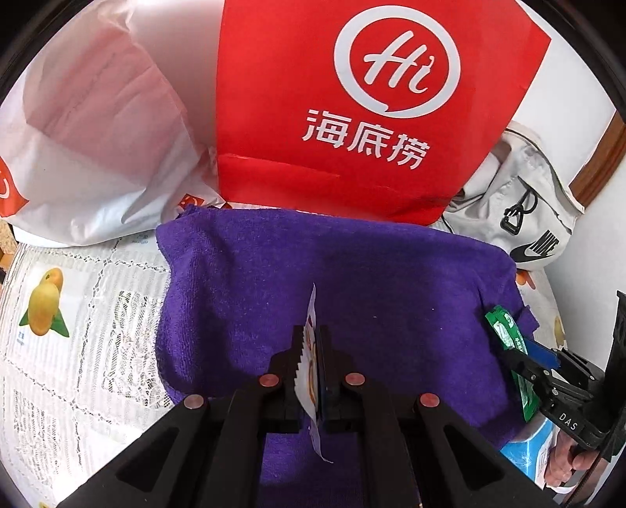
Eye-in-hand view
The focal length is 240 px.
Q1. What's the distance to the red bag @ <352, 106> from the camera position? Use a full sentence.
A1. From where the picture was taken, the red bag @ <352, 106> is about 12.9 centimeters away.

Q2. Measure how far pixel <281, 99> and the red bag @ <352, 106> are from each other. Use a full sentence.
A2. The 3D distance between pixel <281, 99> and the red bag @ <352, 106> comes to 4.7 centimeters.

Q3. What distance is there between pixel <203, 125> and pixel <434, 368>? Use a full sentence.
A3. The estimated distance from pixel <434, 368> to pixel <203, 125> is 27.5 centimeters.

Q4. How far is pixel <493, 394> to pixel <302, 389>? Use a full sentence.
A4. As the crow flies, pixel <493, 394> to pixel <302, 389> is 22.0 centimeters.

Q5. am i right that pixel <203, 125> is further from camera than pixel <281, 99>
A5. Yes.

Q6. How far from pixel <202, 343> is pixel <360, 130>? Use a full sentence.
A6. The straight-line distance between pixel <360, 130> and pixel <202, 343> is 16.9 centimeters.

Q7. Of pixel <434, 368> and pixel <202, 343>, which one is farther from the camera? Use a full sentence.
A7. Comparing pixel <202, 343> with pixel <434, 368>, the object at greater depth is pixel <434, 368>.

